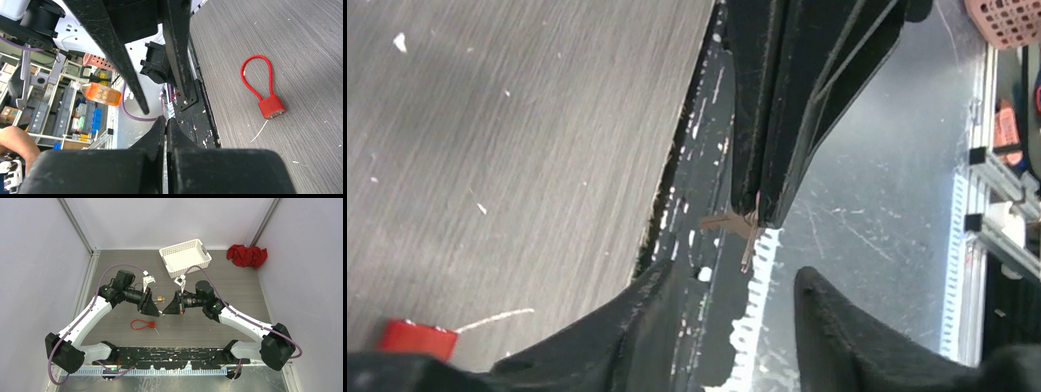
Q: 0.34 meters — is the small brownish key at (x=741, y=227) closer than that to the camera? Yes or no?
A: yes
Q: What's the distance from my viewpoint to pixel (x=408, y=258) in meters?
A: approx. 0.300 meters
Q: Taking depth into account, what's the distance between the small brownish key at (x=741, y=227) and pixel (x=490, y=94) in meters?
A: approx. 0.249 meters
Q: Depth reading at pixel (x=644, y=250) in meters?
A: approx. 0.393 meters
